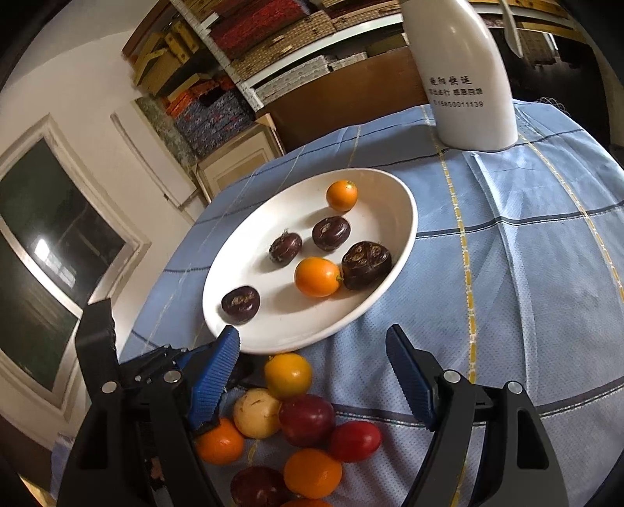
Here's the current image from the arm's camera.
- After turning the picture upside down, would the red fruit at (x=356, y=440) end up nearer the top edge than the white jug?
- yes
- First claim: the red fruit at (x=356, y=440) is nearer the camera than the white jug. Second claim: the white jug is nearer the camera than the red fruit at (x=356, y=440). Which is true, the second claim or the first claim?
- the first claim
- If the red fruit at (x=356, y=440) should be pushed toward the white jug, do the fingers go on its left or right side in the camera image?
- left
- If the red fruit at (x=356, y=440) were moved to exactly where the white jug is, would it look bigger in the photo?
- no
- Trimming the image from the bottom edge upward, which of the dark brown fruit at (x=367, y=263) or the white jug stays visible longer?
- the white jug
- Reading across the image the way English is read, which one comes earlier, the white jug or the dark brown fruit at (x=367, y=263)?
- the dark brown fruit
